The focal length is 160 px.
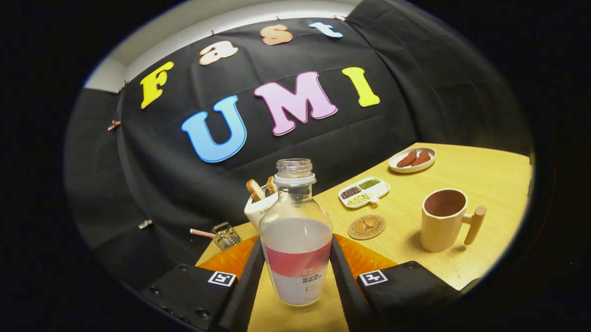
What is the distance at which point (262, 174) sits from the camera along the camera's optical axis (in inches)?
27.19

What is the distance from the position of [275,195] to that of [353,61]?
97.8 centimetres

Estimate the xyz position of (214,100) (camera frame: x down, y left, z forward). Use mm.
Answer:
(-355, 385, 634)

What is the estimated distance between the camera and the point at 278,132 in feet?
2.262

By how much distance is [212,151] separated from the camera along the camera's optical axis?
648 mm

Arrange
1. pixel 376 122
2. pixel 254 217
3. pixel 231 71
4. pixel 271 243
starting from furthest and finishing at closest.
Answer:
pixel 376 122
pixel 231 71
pixel 254 217
pixel 271 243

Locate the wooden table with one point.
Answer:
[478, 173]

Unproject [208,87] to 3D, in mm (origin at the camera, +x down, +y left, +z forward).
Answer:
(-448, 434, 622)

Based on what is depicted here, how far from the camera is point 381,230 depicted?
28.7 centimetres

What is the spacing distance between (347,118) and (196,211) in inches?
35.60

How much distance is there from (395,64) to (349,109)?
2.101 ft

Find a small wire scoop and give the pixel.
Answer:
(225, 236)

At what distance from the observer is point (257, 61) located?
0.653m

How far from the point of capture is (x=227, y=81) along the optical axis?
2.091 feet

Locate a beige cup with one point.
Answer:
[441, 222]

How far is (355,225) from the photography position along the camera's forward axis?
34.3cm

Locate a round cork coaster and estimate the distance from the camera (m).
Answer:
(366, 227), 0.321 m

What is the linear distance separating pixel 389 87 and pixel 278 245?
1131 mm

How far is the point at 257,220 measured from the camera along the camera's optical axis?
1.084 ft

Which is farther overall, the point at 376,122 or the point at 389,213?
the point at 376,122

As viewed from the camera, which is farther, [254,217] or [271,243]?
[254,217]
